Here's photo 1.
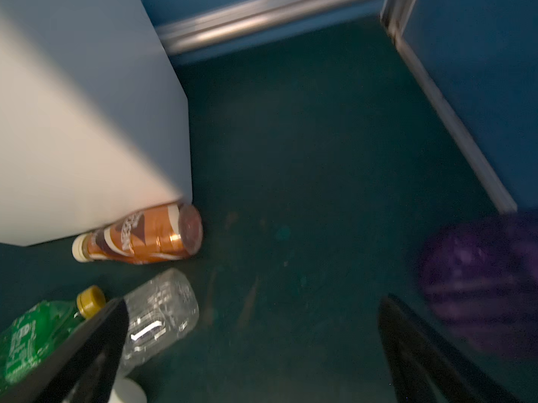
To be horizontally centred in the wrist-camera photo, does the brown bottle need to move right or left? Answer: right
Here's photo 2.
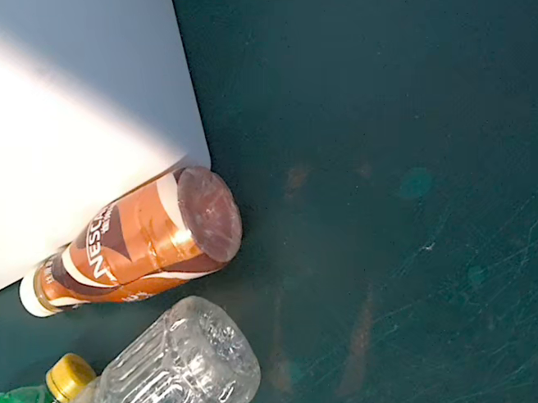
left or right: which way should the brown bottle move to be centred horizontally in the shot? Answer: right
